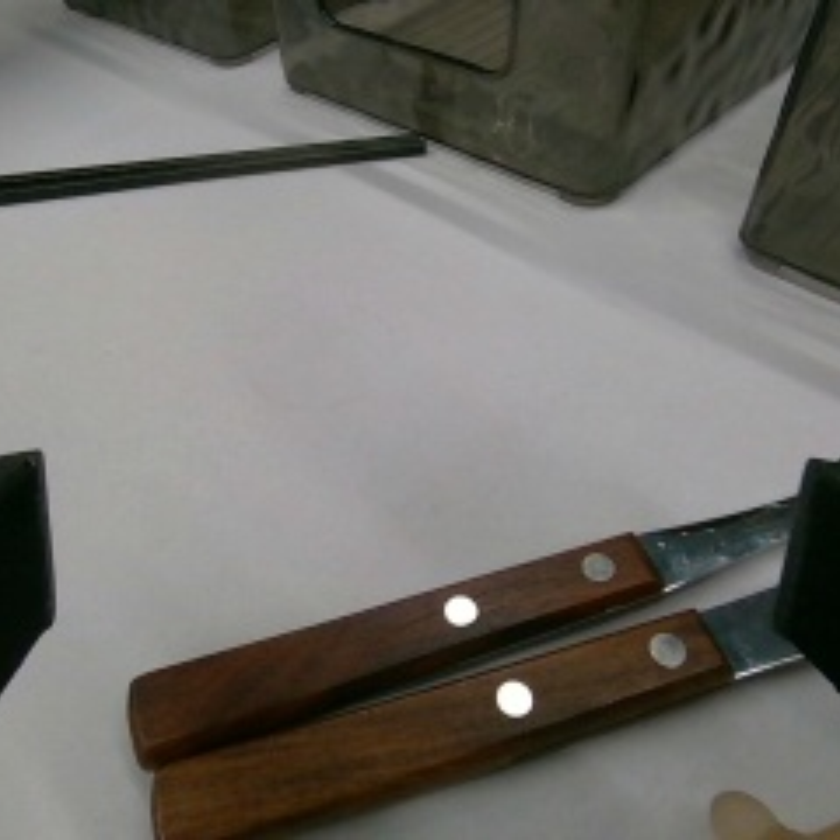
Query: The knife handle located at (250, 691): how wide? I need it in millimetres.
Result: 13
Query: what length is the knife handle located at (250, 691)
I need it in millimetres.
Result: 96
